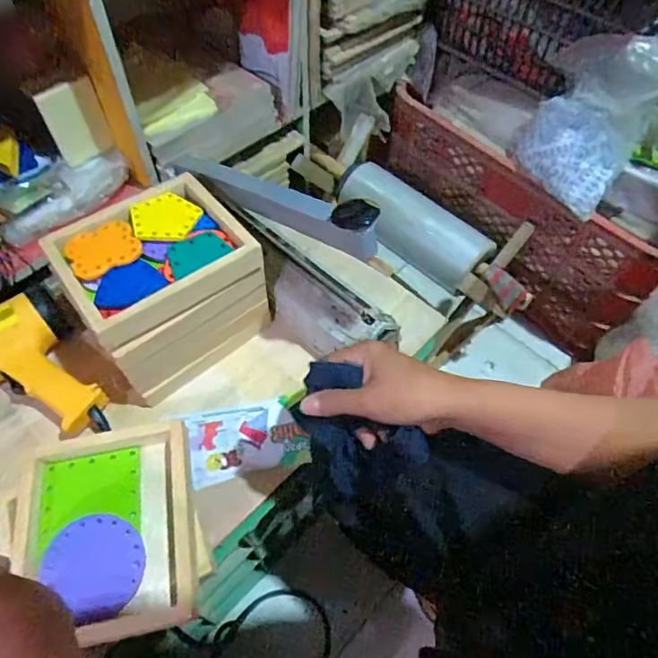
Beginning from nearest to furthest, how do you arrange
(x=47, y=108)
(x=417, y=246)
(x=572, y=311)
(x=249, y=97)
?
(x=47, y=108) → (x=249, y=97) → (x=417, y=246) → (x=572, y=311)

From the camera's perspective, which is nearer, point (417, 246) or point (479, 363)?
point (417, 246)

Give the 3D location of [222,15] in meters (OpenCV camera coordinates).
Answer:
(-0.152, -0.449, 0.744)

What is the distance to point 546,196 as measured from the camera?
33.61 inches

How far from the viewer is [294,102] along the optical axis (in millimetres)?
847

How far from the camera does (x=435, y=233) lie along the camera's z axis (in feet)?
2.877

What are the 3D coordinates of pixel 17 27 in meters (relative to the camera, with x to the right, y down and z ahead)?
(-0.350, -0.339, 0.585)

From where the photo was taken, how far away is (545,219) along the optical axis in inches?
35.11

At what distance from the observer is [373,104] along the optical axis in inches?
38.38

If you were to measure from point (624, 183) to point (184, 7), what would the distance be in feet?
2.350

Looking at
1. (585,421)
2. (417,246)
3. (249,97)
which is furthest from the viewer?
(417,246)

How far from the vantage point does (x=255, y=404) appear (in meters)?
0.629

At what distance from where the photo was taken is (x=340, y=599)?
2.650 ft

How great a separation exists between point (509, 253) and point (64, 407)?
0.716 m

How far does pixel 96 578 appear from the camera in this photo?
1.519ft

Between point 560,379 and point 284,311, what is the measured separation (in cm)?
44.5

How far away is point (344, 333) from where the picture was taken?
60.2 cm

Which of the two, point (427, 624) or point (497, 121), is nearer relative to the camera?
point (427, 624)

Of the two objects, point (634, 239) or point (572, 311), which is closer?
point (634, 239)

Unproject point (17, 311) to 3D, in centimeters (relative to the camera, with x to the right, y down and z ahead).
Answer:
(-35.7, -2.0, 59.7)

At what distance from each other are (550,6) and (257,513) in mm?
870

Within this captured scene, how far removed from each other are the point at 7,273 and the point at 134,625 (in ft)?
1.479

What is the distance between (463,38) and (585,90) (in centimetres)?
29.0
